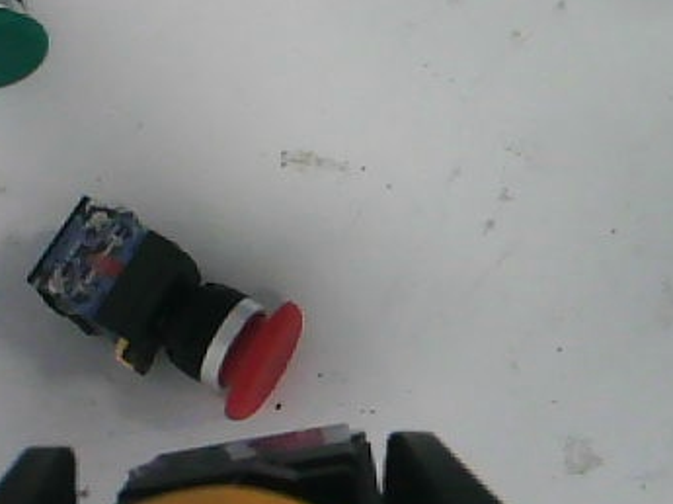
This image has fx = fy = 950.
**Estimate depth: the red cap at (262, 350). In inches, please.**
10.0 in.

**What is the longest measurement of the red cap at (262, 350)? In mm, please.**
34 mm.

